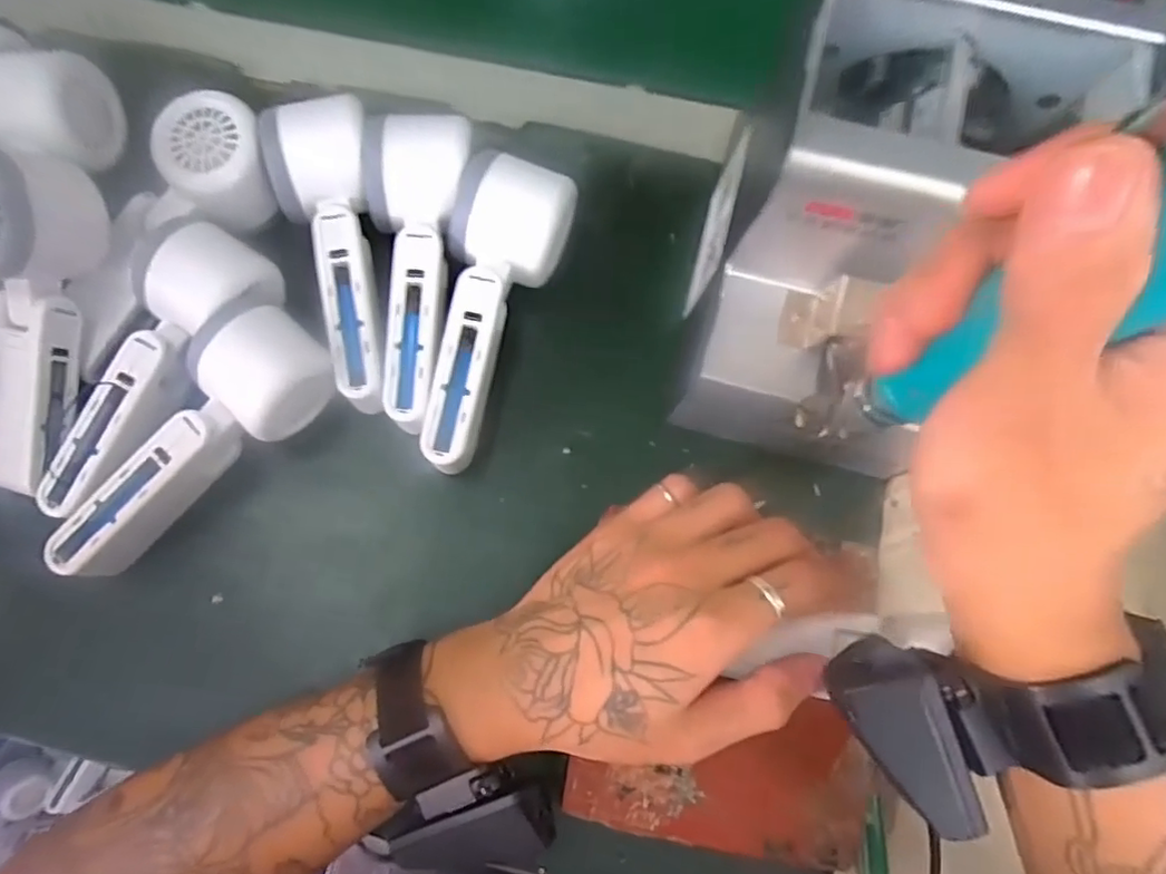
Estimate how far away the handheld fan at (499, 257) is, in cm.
34.7
